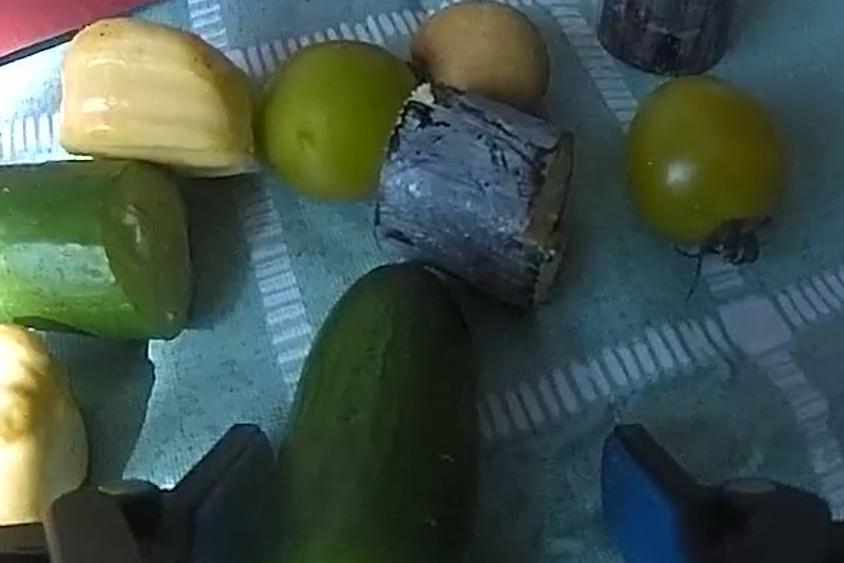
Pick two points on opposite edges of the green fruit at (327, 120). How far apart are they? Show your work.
True size ~ 3.2 cm
Edge pixels: (300, 192), (357, 42)
Size in the image = sqrt((357 - 300)**2 + (192 - 42)**2) = 160 px
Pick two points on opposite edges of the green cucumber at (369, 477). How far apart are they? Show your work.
True size ~ 3.0 cm
Edge pixels: (279, 454), (473, 505)
Size in the image = sqrt((473 - 279)**2 + (505 - 454)**2) = 201 px
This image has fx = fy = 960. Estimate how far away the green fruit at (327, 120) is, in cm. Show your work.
Depth = focal length * true size / size in the image = 960 * 3.2 / 160 = 19.2 cm
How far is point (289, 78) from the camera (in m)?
0.186
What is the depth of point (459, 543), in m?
0.132
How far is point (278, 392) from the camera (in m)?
0.177
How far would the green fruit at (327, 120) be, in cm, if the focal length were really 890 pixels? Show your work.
Depth = focal length * true size / size in the image = 890 * 3.2 / 160 = 17.8 cm
